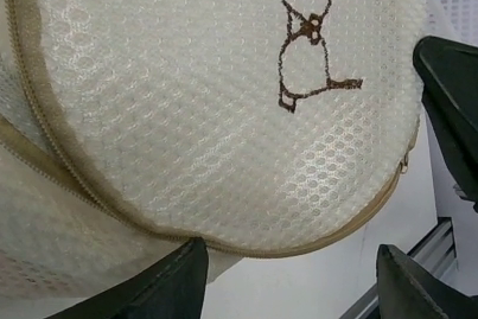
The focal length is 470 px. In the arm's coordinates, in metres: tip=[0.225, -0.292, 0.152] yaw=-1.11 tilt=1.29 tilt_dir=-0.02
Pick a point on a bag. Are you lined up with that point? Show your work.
Bag: at (157, 77)
Where the gripper would land if lowered vertically: (262, 251)
Gap right in the picture: about -0.049 m
Gap up in the picture: about 0.043 m
Picture right, in the arm's axes = (cos(yaw), sin(yaw)) = (cos(-1.11), sin(-1.11)) = (0.445, -0.896)
Picture up, in the arm's axes = (-sin(yaw), cos(yaw)) = (0.896, 0.445)
Move = gap right * picture right + gap up * picture up = -0.049 * (0.445, -0.896) + 0.043 * (0.896, 0.445) = (0.017, 0.063) m
New position = tip + move = (0.225, -0.292) + (0.017, 0.063) = (0.242, -0.229) m
Length of the move = sqrt(0.017^2 + 0.063^2) = 0.065 m
Lined up (within 0.02 m)? 0.065 >= 0.02, so no
